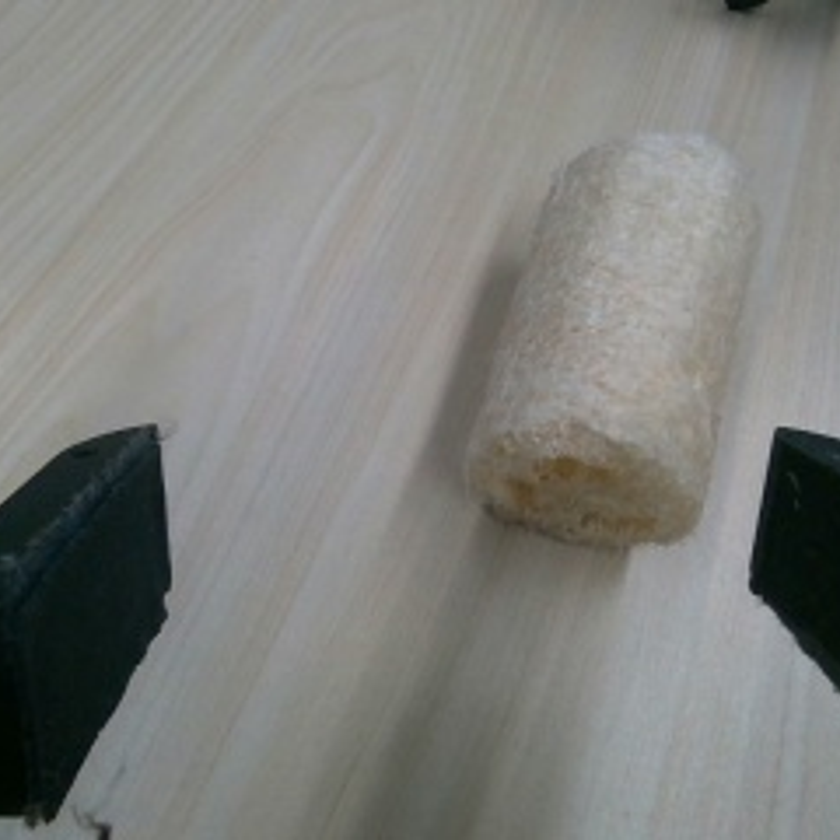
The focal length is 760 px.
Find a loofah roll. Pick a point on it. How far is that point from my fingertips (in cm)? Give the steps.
Where the fingertips would meet: pixel (460, 470), depth ≈ 11.4 cm
Loofah roll: pixel (614, 344), depth ≈ 14.1 cm
Forward = object depth − fingertip depth = 14.1 − 11.4 = 2.7 cm
Right of the fingertips ≈ 3.1 cm
Down from the fingertips ≈ -2.2 cm
Distance = √(forward² + right² + down²) = √(2.7² + 3.1² + (-2.2)²) = 4.7 cm
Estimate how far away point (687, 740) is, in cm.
15.4
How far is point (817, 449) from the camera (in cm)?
8.5
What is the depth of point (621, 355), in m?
0.14
